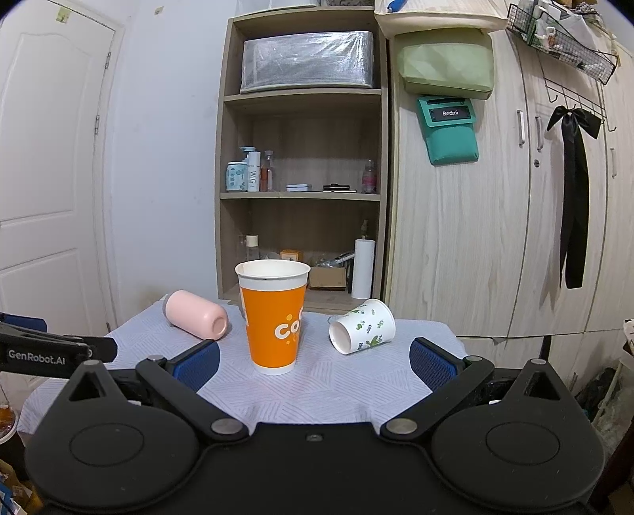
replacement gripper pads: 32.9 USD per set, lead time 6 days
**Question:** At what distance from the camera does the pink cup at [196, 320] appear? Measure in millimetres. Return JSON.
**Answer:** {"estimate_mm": 416}

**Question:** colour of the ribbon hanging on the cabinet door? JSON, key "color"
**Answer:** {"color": "black"}

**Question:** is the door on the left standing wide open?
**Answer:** No, it's shut.

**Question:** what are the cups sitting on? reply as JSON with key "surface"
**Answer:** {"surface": "table covered with a cloth"}

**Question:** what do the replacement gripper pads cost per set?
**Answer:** The replacement gripper pads cost 32.9 USD per set.

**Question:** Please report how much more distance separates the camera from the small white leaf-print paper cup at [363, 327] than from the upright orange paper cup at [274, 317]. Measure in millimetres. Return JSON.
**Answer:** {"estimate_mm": 72}

